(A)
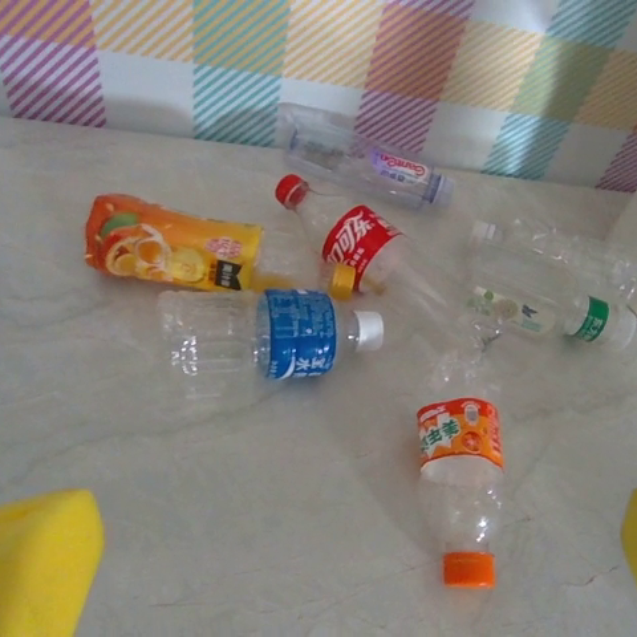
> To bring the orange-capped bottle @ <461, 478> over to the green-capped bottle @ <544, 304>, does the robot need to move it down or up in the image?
up
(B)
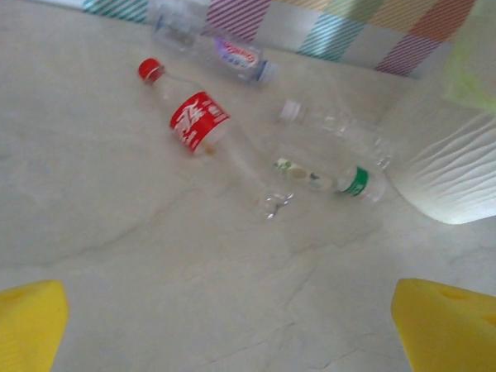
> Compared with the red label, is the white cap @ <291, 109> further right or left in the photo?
right
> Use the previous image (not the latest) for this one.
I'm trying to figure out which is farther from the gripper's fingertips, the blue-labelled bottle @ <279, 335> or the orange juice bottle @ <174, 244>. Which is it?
the orange juice bottle
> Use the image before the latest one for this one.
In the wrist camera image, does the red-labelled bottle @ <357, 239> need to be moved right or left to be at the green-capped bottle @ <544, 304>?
right
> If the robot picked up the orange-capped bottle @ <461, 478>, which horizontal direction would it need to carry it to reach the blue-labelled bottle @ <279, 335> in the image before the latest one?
left
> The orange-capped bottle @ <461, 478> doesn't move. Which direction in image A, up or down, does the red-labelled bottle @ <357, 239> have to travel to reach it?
down
